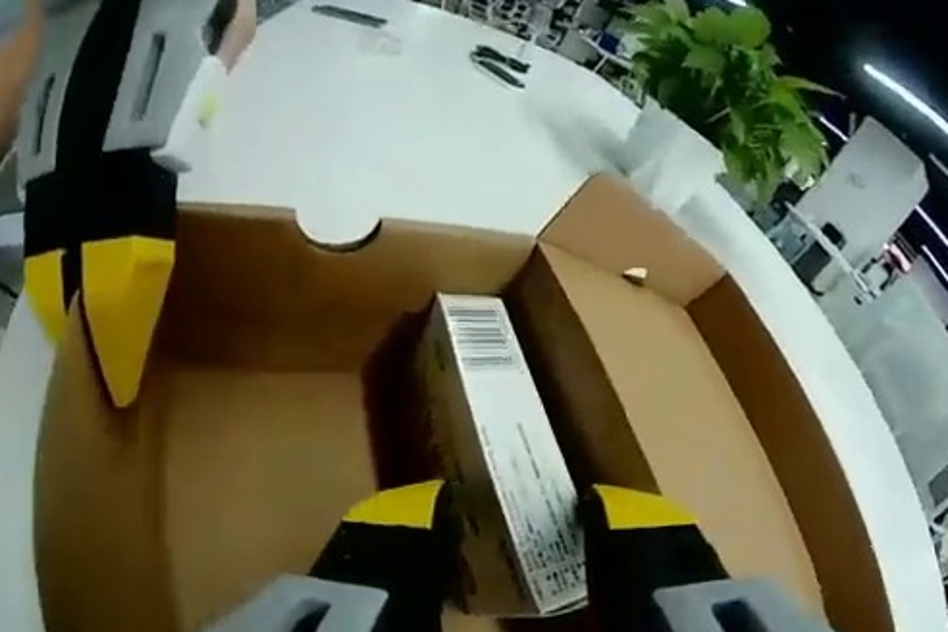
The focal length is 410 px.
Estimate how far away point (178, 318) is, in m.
0.117
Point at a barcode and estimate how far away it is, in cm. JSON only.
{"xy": [478, 328], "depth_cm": 14.6}
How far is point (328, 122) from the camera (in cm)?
32.4
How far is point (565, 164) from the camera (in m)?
0.494
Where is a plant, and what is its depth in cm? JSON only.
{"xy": [706, 62], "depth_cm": 39.8}
